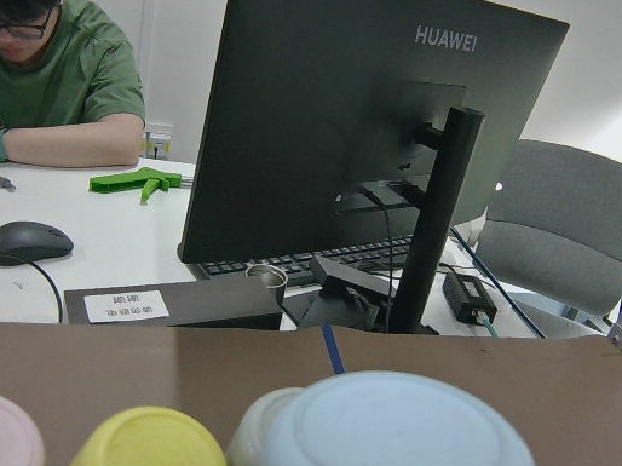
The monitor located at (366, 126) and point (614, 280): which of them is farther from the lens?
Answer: Point (614, 280).
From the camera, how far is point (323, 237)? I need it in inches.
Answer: 26.4 in.
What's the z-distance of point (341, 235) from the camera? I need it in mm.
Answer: 688 mm.
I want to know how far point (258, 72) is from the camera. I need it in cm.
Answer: 50.0 cm.
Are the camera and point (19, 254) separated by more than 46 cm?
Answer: Yep.
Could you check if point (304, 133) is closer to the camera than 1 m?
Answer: Yep.
